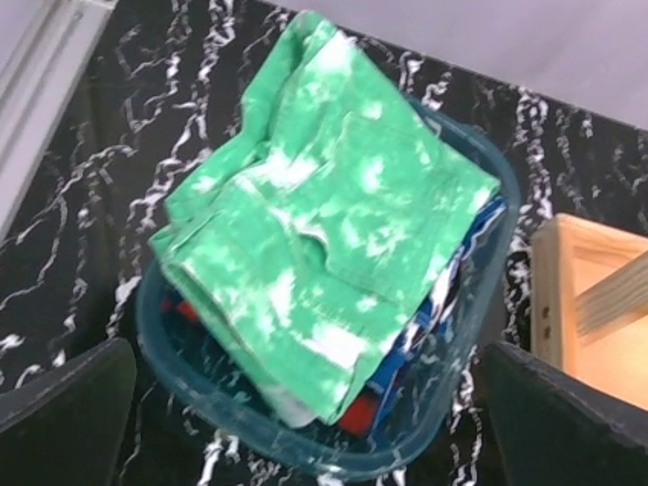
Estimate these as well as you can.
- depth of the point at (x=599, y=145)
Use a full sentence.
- Along the camera's viewing axis, the point at (x=599, y=145) is 0.767 m out.
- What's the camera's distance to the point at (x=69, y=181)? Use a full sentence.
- The estimated depth of the point at (x=69, y=181) from the camera is 0.551 m.
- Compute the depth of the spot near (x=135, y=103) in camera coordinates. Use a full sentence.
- Relative to the camera, the spot near (x=135, y=103) sits at a depth of 0.611 m.
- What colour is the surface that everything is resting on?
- It is black with white marble-like veins.
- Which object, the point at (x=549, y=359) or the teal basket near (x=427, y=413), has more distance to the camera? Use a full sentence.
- Of the two, the point at (x=549, y=359) and the teal basket near (x=427, y=413), the farther is the point at (x=549, y=359).
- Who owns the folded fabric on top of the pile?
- The photo can't tell me that.
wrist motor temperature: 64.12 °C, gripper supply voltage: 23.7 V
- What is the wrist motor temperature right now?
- The wrist motor temperature reads 64.12 °C.
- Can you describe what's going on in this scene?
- A container filled with fabric items sits on a dark, veined surface, with a folded green and white patterned cloth item on top and some blue, white and red fabric beneath. Part of a light wooden object is visible on the right, and two dark gripper fingers reach in from the lower corners.
